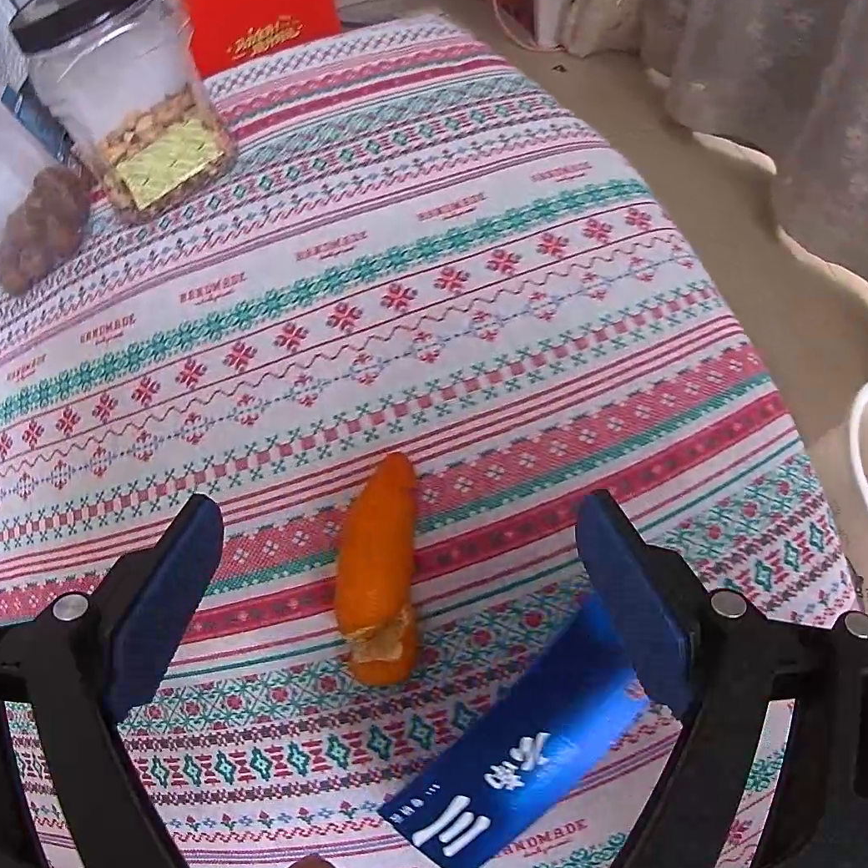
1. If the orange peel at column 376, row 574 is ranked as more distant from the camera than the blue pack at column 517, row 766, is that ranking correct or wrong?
correct
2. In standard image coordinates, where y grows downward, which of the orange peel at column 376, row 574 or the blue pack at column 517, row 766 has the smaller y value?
the orange peel
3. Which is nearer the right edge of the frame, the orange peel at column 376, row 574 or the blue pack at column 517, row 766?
the blue pack
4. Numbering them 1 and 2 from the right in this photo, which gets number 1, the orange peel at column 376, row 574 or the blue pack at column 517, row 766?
the blue pack
